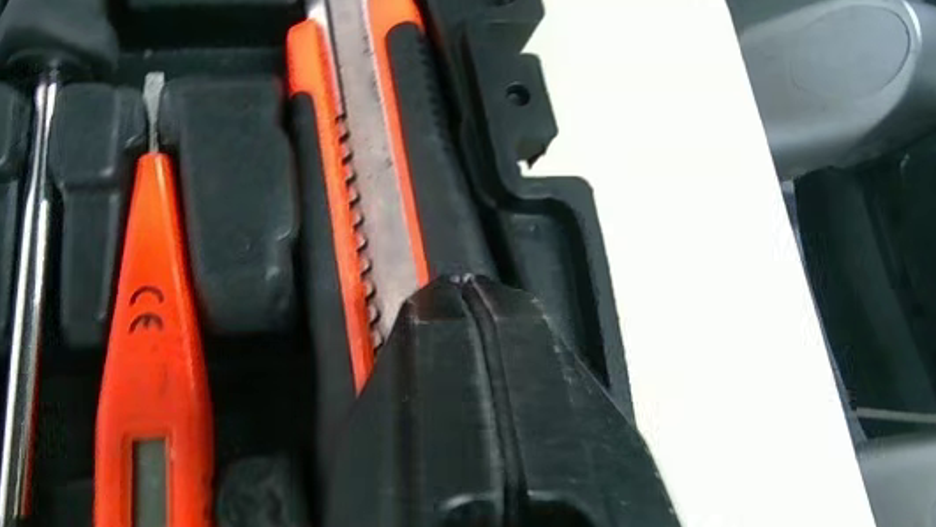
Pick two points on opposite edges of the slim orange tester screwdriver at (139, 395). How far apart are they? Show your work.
True size ~ 1.7 cm
Opposite edges: (99, 395), (210, 396)
Apparent size = sqrt((210 - 99)**2 + (396 - 395)**2) = 111 px
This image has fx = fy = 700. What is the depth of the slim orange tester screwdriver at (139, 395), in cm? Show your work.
Depth = focal length * true size / apparent size = 700 * 1.7 / 111 = 10.7 cm
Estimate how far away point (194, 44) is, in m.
0.147
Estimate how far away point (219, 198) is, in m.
0.121
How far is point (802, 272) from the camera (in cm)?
15.9
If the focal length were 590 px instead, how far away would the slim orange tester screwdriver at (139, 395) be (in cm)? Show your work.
Depth = focal length * true size / apparent size = 590 * 1.7 / 111 = 9.0 cm
